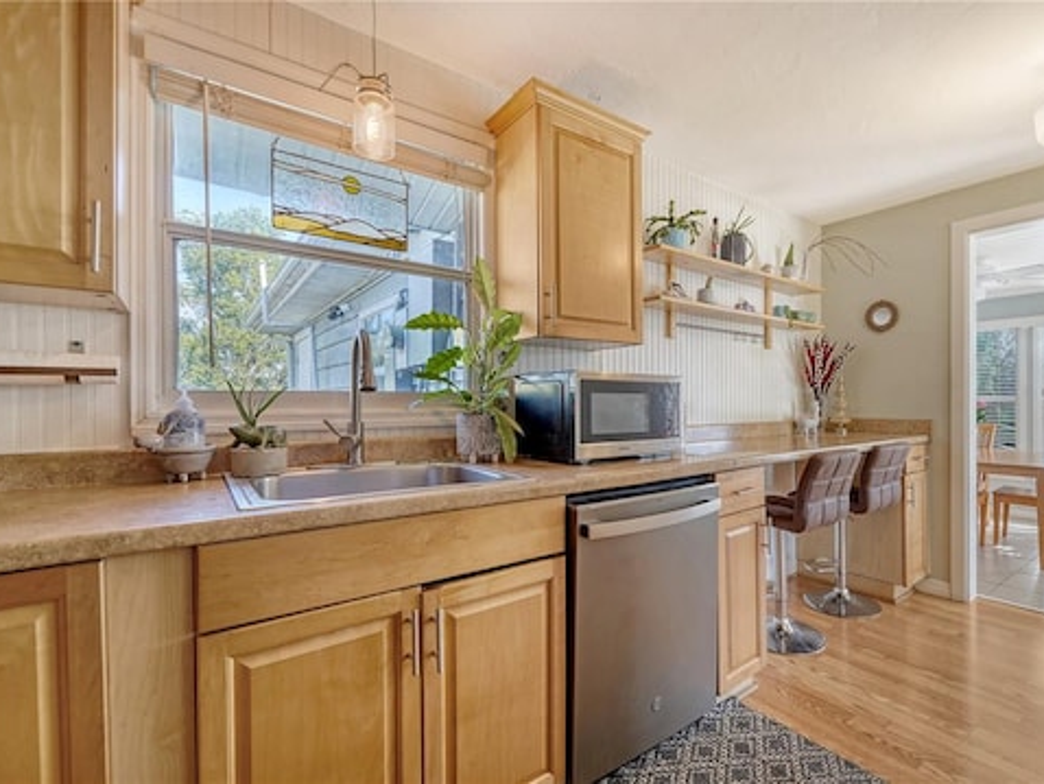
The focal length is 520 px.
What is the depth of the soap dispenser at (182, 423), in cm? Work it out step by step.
Opposite edges: (182, 391), (182, 447)
True size ≈ 14.7 cm
Size in the image = 447 − 391 = 56 px
Distance from the camera = focal length × true size / size in the image = 520 × 14.7 / 56 = 136.5 cm
